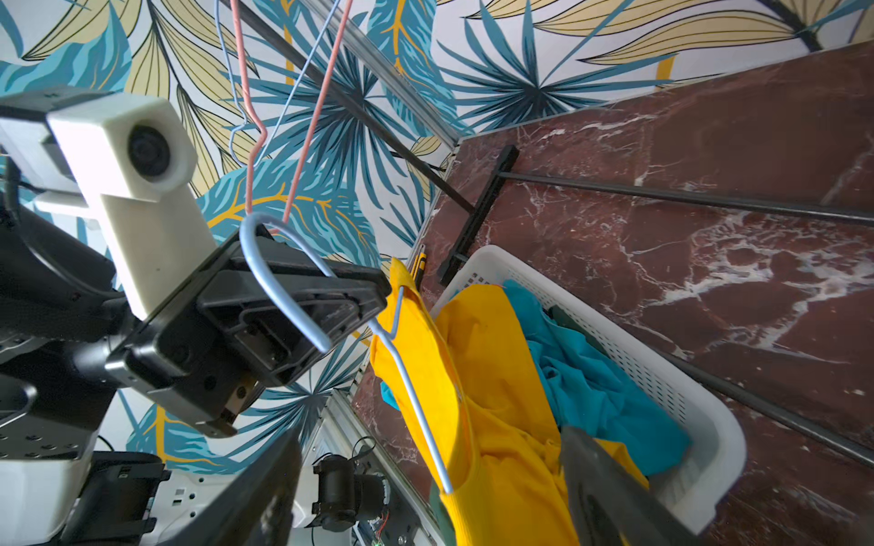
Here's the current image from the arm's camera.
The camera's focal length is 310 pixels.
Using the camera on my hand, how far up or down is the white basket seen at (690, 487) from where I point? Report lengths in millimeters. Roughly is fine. Down: 156 mm.
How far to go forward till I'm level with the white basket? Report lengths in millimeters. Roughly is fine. Approximately 79 mm.
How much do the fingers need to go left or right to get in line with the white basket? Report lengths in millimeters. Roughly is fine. Right: 198 mm.
